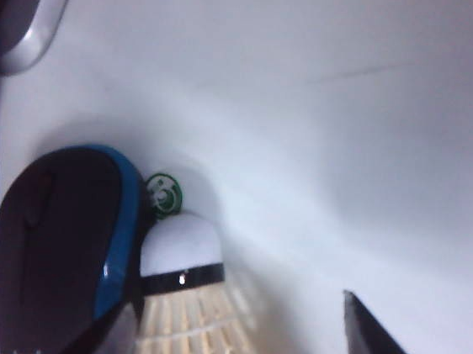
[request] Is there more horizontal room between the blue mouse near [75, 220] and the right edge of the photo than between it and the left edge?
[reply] yes
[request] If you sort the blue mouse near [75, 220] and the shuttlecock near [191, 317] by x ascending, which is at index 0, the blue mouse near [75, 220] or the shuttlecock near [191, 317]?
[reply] the blue mouse
